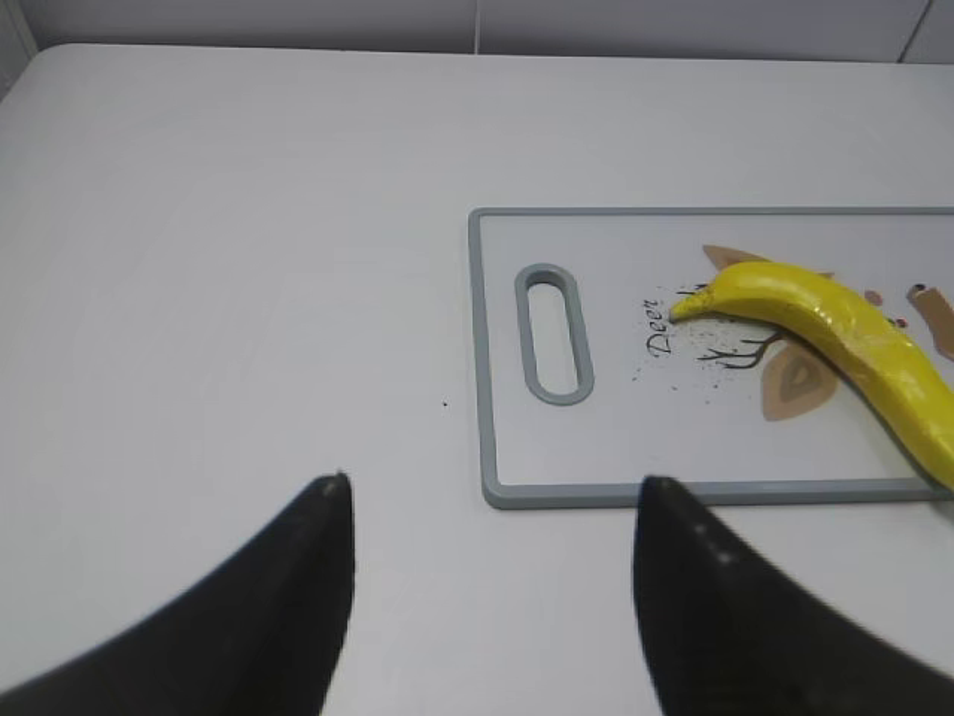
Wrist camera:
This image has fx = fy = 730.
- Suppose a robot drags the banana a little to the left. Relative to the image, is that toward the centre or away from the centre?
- toward the centre
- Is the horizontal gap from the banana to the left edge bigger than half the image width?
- yes
